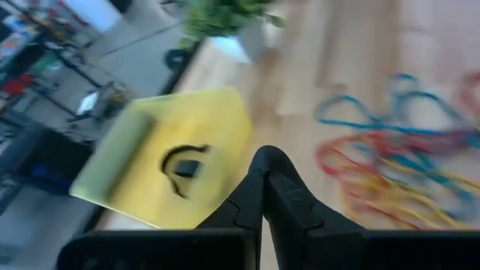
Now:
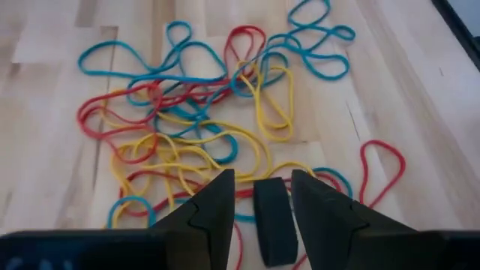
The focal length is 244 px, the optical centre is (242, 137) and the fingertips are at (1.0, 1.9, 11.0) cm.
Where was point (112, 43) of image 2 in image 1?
[340, 97]
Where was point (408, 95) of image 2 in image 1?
out of view
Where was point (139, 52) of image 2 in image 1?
[364, 104]
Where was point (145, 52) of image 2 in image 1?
[369, 103]
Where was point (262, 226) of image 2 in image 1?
out of view
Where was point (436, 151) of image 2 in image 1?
out of view
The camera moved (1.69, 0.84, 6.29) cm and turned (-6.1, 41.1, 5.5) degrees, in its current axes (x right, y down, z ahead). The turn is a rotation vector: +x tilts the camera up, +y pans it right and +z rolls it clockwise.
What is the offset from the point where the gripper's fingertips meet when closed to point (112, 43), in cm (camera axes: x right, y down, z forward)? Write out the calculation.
In image 1: (340, 97)
Lens distortion: small, but there's too little parallax to triangulate reliably
Depth by eye ≈ 23.0 cm
Right of the camera ≈ -12.4 cm
Down from the camera ≈ -9.0 cm
From the fingertips = (right, down, depth) - fingertips = (-12.4, -9.0, 23.0) - (1.0, 1.9, 11.0) = (-13.4, -10.9, 12.0) cm
Is that point where the fingertips would close? no
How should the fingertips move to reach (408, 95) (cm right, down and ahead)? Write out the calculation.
In image 1: out of view, so can't triangulate
Depth by eye ≈ 22.4 cm
Right of the camera ≈ 15.5 cm
Down from the camera ≈ -3.9 cm
From the fingertips = (right, down, depth) - fingertips = (15.5, -3.9, 22.4) - (1.0, 1.9, 11.0) = (14.5, -5.8, 11.4) cm
Is that point where the fingertips would close? no
